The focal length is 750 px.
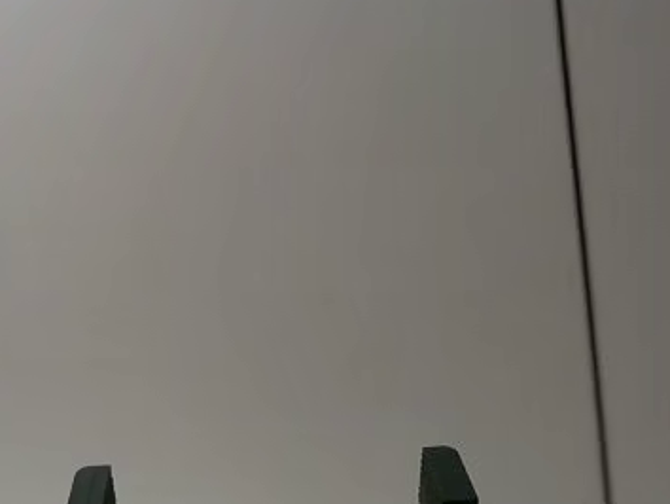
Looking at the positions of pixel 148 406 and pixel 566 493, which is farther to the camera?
pixel 148 406

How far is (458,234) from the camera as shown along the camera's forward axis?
0.492 m

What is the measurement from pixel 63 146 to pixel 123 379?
197mm

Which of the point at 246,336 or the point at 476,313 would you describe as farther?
the point at 246,336

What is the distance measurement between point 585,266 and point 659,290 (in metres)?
0.043

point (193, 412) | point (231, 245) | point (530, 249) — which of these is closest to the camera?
point (530, 249)

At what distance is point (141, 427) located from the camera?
2.017ft

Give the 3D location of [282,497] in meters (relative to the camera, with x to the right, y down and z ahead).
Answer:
(-0.042, 0.196, 0.591)

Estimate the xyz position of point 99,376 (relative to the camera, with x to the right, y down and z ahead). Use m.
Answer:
(-0.199, 0.105, 0.612)

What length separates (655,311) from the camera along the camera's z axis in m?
0.470

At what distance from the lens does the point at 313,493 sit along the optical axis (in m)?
0.581

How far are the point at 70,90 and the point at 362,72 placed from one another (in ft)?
0.733

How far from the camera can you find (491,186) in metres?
0.478

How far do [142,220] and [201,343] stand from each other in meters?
0.106

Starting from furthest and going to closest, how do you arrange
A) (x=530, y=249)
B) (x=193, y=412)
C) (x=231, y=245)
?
(x=193, y=412) → (x=231, y=245) → (x=530, y=249)

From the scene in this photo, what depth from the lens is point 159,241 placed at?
22.03 inches

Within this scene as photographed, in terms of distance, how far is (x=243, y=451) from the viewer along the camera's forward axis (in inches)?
23.24

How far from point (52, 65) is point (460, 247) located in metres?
0.326

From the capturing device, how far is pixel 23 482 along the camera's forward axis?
0.671 m

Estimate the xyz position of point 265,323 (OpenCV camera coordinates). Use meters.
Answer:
(-0.052, 0.053, 0.553)

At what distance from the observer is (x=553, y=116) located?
0.456 m

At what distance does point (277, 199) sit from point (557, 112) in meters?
0.189

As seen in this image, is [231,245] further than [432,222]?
Yes
